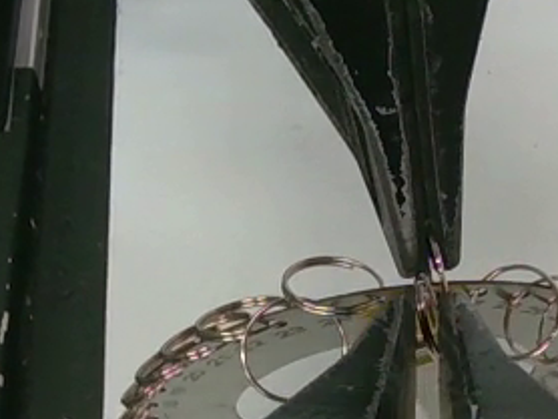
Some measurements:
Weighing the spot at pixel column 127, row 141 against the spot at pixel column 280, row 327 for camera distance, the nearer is the spot at pixel column 280, row 327.
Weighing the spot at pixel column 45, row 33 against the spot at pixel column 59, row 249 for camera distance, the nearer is the spot at pixel column 59, row 249.
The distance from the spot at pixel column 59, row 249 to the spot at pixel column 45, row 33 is 5.5 inches.
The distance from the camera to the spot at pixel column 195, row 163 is 17.1 inches.
